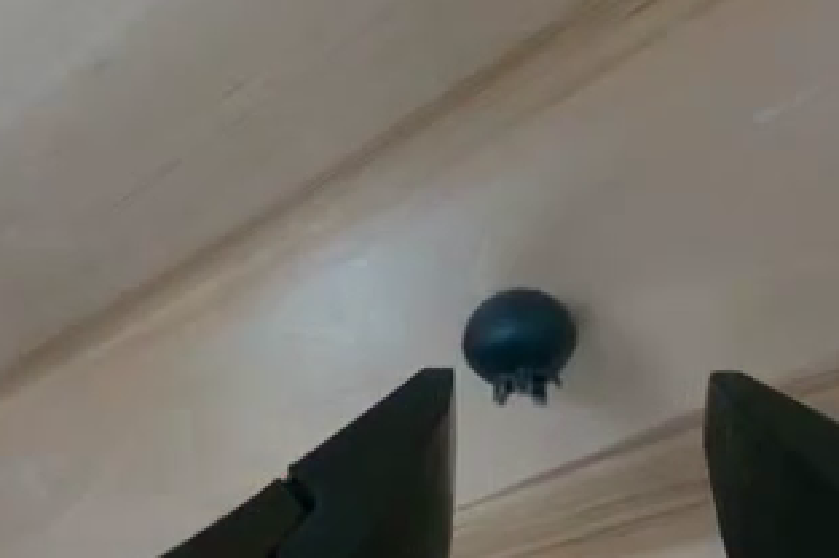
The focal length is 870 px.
Question: Please report the distance between the lens and the small dark round berry at pixel (x=518, y=333). Round it.
Answer: Approx. 12 centimetres.

Question: Would the small dark round berry at pixel (x=518, y=333) make it through a 3.4 centimetres-wide passage?
Answer: Yes.

